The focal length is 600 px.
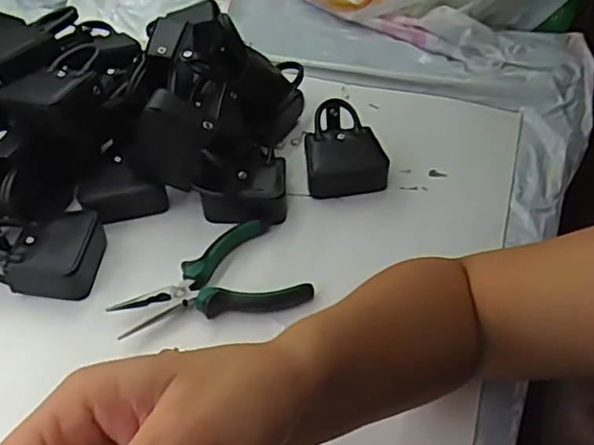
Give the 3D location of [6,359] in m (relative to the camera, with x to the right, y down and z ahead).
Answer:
(-0.225, 0.107, 0.464)

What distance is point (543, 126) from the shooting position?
653 mm

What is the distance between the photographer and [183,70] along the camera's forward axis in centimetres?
58.1

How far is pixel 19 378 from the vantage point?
1.482 ft

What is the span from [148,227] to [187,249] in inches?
1.66

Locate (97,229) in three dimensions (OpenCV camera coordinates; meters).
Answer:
(-0.178, 0.006, 0.535)

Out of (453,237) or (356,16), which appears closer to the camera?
(453,237)

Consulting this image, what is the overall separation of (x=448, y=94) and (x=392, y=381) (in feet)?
1.49

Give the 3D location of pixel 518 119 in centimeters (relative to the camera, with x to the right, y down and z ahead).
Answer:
(24.5, -11.4, 66.4)

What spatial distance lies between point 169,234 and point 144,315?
11.1cm

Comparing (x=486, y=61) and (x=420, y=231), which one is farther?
(x=486, y=61)

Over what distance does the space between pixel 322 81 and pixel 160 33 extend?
0.20 meters

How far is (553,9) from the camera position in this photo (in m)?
0.78

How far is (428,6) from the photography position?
78.3cm

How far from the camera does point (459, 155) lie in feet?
2.03

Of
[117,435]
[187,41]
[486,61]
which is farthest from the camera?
[486,61]

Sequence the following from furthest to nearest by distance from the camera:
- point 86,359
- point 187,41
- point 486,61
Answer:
point 486,61
point 187,41
point 86,359

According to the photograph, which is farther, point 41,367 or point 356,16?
point 356,16

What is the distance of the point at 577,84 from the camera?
71.7cm

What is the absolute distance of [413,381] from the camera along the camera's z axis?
344 mm

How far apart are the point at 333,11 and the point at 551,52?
11.53 inches

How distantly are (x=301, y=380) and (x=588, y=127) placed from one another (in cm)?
55.9

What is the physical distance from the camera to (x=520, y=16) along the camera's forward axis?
2.603 feet
